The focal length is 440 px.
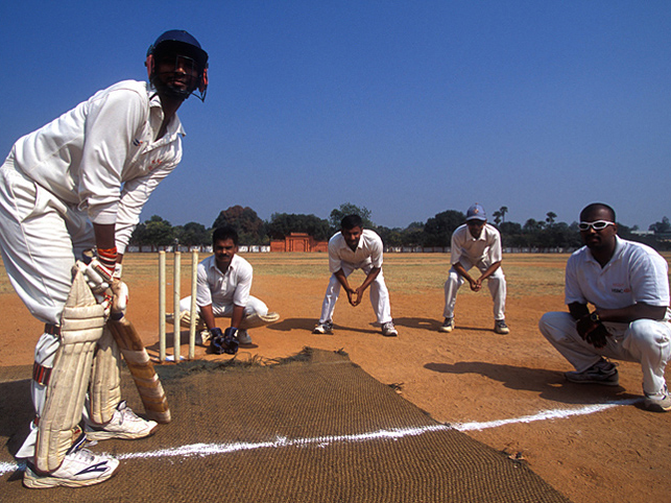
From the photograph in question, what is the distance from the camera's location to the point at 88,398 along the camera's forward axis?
2.58 m

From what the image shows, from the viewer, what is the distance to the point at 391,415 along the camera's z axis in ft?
9.73

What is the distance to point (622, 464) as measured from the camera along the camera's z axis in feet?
7.92

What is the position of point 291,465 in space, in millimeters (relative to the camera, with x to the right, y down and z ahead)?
(-226, 1104, 2256)

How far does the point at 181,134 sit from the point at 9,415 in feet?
7.01

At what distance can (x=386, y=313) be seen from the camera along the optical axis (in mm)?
6020

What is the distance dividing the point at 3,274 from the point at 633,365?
58.6 ft

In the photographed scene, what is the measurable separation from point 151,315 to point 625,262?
6542 millimetres

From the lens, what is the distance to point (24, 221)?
216 centimetres

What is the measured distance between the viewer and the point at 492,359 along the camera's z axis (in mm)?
4759

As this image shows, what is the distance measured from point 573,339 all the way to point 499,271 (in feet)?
9.58

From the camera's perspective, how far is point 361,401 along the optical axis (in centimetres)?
322

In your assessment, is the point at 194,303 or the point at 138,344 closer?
the point at 138,344

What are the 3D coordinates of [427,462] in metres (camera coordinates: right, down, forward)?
(0.48, 1.10, 2.30)

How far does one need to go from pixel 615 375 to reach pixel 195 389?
137 inches

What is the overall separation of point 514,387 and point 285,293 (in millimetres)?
7345

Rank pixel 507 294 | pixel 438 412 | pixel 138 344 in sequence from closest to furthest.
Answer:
pixel 138 344, pixel 438 412, pixel 507 294

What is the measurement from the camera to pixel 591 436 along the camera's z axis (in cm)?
276

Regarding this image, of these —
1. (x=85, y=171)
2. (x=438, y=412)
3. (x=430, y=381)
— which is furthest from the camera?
(x=430, y=381)

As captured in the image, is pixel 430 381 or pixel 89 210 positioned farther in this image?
pixel 430 381

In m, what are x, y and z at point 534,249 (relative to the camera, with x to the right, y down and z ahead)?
(34.18, -0.24, 75.96)

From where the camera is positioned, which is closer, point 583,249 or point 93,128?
point 93,128

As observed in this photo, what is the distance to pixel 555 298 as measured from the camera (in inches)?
387
